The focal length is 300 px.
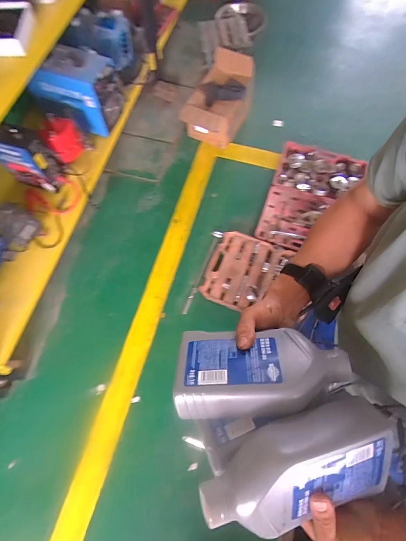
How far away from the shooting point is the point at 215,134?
1741 millimetres

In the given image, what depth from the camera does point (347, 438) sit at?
0.331 m

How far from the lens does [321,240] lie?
0.466 metres

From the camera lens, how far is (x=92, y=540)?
3.810ft

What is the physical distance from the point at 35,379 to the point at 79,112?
4.154 ft

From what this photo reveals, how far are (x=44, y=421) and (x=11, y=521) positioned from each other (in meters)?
0.373

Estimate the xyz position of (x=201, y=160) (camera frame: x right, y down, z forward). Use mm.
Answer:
(-6, -627, 1715)

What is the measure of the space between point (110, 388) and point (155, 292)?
48.6cm

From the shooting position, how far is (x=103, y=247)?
1.571 metres

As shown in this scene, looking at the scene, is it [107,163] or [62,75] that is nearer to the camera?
[62,75]

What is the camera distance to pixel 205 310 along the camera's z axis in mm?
1461

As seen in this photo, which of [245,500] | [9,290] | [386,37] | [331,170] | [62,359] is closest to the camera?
[245,500]

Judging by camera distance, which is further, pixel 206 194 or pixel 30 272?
pixel 206 194

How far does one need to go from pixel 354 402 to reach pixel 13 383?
4.672ft

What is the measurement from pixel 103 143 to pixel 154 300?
0.907 m

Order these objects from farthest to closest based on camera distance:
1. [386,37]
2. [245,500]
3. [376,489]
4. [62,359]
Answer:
[386,37] → [62,359] → [376,489] → [245,500]

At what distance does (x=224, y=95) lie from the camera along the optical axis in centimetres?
172.2

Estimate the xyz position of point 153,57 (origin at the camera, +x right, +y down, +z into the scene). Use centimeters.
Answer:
(-29.7, -127.2, 179.1)

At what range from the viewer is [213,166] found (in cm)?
176.1

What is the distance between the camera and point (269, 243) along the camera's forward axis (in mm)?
1562

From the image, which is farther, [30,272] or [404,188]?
[30,272]

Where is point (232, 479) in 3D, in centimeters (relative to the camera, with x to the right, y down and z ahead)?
(3.1, 22.0, 31.7)

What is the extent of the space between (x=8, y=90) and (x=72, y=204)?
19.69 inches
